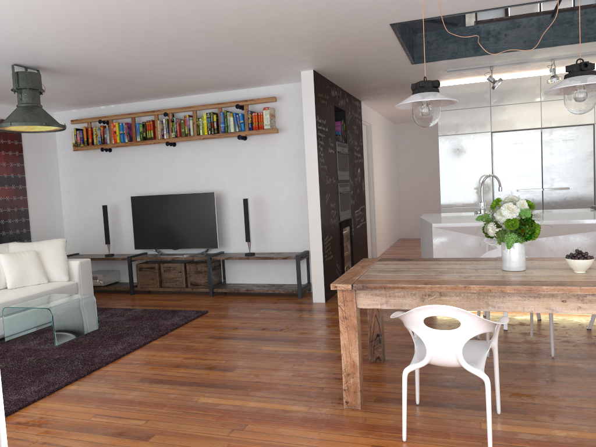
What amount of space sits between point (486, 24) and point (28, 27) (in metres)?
4.12

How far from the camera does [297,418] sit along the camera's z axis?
289 cm

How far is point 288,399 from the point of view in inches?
124

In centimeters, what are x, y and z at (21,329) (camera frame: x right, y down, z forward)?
(-258, 99, 483)

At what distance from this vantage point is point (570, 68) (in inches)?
112

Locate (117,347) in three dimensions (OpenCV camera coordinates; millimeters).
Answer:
(-1511, 1042, 4330)

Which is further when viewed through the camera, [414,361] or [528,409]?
[528,409]

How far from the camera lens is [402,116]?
9981 millimetres

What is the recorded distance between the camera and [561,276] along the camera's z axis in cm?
278

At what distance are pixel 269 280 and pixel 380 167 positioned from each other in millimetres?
3797

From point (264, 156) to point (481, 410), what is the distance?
417 cm

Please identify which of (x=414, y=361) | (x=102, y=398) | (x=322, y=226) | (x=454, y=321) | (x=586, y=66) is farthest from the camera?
(x=322, y=226)

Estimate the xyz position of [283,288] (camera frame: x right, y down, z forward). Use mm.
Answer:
(-175, 770, 6070)

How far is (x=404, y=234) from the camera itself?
11.4m

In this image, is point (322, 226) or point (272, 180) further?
point (272, 180)

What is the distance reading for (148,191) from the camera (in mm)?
6885

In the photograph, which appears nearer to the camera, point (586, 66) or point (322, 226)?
point (586, 66)

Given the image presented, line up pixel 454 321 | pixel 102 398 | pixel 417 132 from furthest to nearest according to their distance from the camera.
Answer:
pixel 417 132 → pixel 454 321 → pixel 102 398

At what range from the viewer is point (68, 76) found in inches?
203

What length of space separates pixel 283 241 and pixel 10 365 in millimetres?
3219

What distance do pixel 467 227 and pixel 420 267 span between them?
5.43 ft

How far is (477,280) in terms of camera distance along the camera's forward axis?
9.17ft

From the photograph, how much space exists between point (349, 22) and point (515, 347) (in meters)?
2.75
